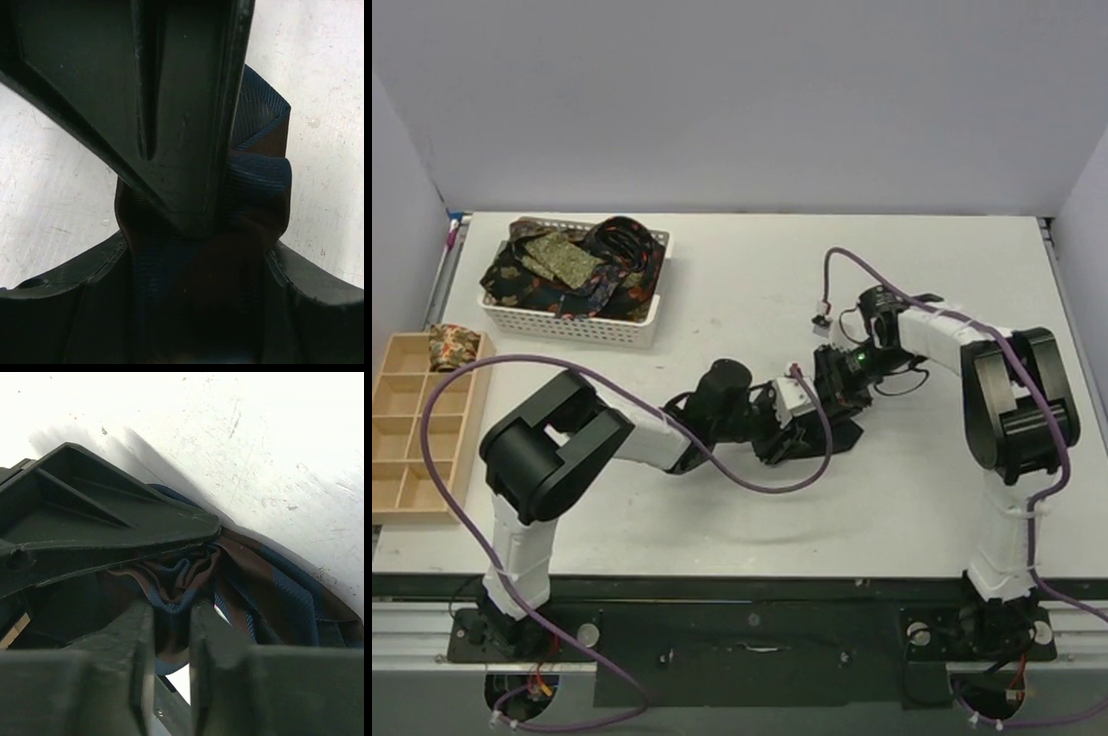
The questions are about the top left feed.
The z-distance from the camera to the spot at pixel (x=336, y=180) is 15.6 cm.
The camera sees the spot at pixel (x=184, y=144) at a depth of 7.7 cm.
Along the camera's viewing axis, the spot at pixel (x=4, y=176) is 17.0 cm out.
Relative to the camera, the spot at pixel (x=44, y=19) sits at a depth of 6.3 cm.
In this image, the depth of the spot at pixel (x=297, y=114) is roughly 16.7 cm.
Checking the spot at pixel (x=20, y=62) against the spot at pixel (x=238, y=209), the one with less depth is the spot at pixel (x=20, y=62).
